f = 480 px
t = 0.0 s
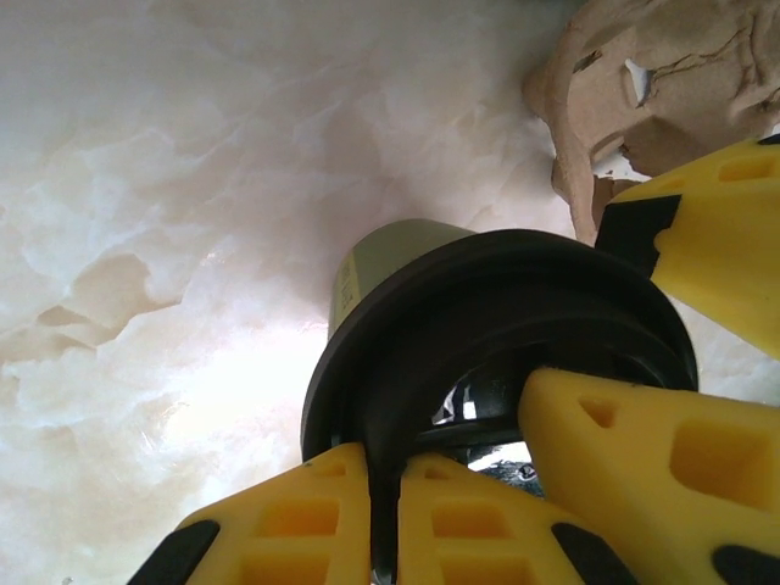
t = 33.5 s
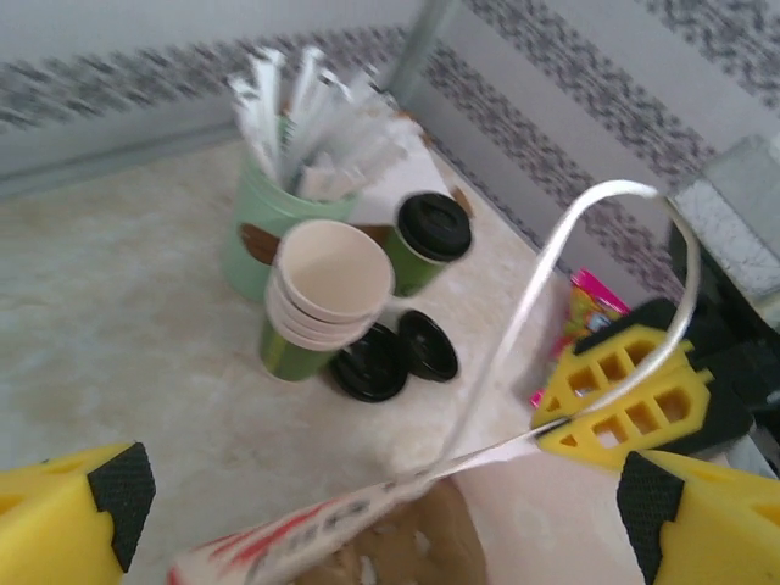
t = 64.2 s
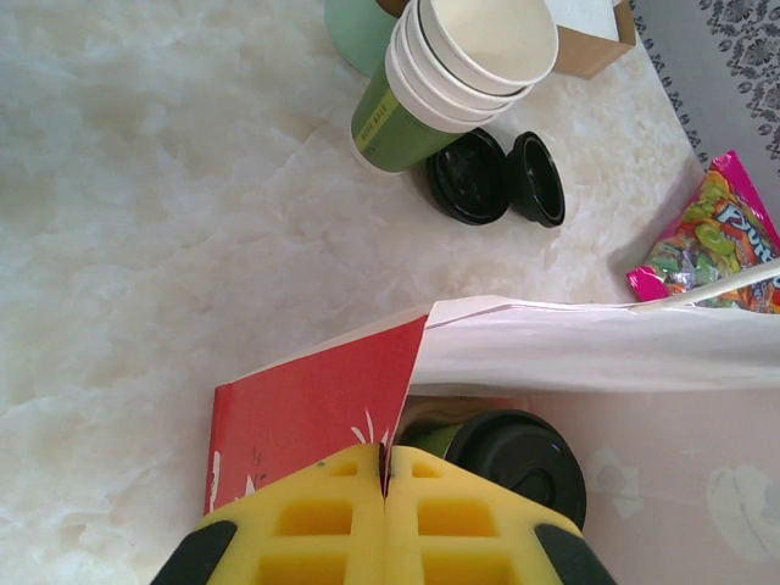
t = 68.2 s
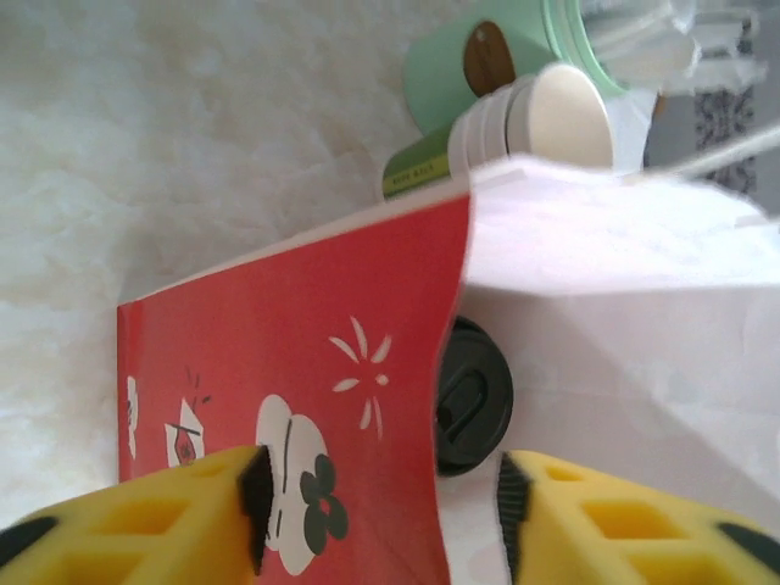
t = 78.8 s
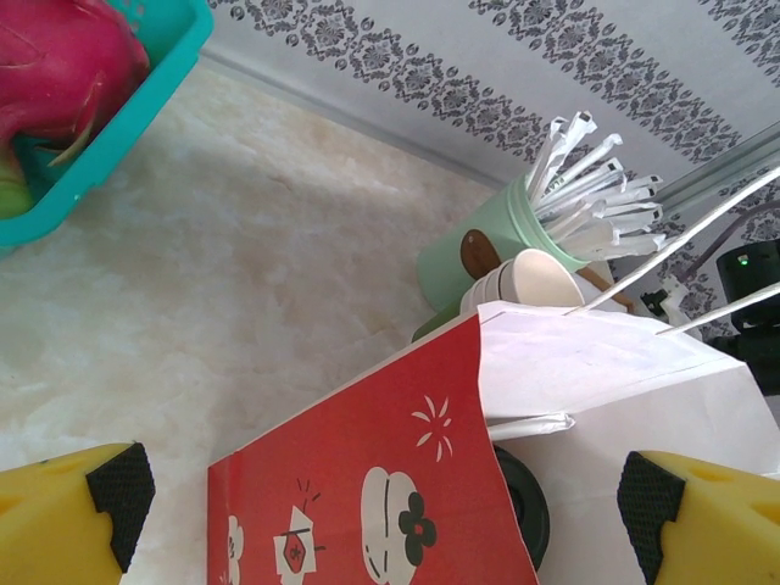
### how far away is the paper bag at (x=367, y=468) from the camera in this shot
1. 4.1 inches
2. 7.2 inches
2

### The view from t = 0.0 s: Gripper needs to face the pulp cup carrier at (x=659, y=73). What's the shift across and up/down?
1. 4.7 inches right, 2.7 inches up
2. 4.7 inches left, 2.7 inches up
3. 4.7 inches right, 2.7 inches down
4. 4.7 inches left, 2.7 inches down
1

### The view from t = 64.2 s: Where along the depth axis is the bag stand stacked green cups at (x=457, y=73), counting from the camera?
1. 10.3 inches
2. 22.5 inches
1

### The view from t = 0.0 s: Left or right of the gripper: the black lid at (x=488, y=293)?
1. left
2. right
2

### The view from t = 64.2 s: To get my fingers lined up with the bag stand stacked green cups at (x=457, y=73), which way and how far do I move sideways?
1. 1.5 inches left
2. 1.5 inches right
2

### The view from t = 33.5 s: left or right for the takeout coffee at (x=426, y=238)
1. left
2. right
2

